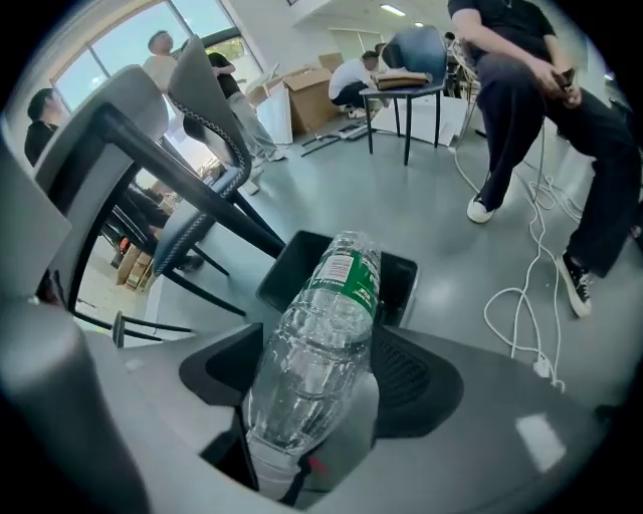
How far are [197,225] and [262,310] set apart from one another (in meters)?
0.44

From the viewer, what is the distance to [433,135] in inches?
29.70

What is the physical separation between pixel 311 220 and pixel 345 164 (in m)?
0.53

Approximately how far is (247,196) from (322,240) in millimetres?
1231

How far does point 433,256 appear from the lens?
463 mm

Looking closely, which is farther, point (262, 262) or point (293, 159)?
point (293, 159)

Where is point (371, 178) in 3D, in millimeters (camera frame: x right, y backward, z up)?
(289, -788, 421)

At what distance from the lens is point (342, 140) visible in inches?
47.66

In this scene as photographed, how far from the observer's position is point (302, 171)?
1114mm

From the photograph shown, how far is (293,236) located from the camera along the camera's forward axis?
0.33 metres

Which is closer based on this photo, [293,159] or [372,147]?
[372,147]

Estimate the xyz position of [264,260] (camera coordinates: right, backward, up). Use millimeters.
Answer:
(-289, -760, -44)

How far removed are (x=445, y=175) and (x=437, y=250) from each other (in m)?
0.49

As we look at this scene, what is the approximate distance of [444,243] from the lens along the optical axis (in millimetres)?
468

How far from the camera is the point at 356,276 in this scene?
10.8 cm

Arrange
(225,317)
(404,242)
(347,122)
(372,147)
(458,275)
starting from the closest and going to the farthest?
(458,275) < (404,242) < (225,317) < (372,147) < (347,122)

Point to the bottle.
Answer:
(327,342)

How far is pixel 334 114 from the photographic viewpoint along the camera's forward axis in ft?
5.94
